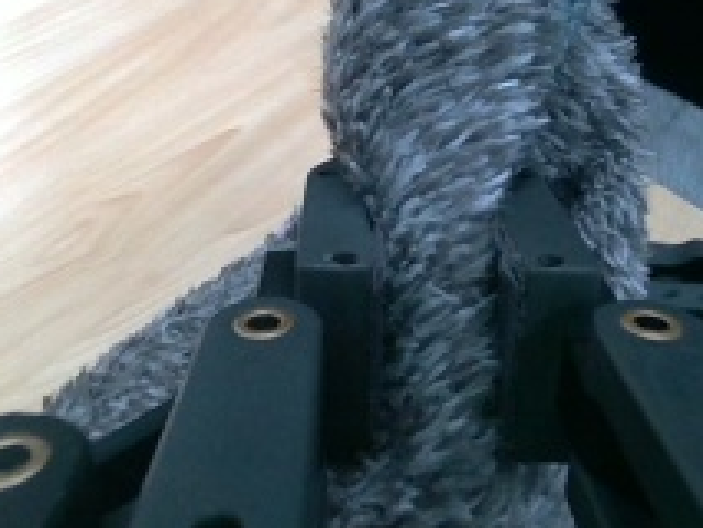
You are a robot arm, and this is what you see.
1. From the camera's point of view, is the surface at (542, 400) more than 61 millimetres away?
Yes.
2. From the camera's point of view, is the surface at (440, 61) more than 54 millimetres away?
Yes.
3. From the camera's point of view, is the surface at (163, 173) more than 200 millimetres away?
Yes.
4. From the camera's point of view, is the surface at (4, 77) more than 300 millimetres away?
Yes.
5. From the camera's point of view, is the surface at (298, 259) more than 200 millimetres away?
No.
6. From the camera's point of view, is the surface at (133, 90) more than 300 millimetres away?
Yes.
